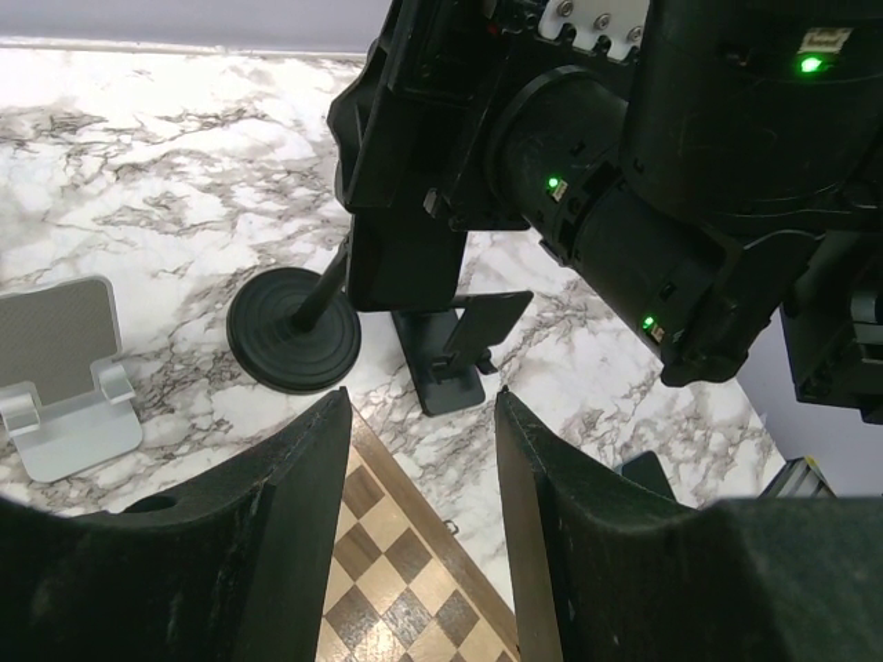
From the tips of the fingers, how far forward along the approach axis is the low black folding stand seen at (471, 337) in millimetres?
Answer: 213 millimetres forward.
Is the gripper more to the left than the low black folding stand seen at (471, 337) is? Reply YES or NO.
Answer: YES
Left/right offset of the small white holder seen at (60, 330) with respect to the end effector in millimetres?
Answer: My estimate is 202 millimetres left.
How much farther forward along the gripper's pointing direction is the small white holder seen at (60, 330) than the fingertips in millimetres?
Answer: Something like 107 millimetres.
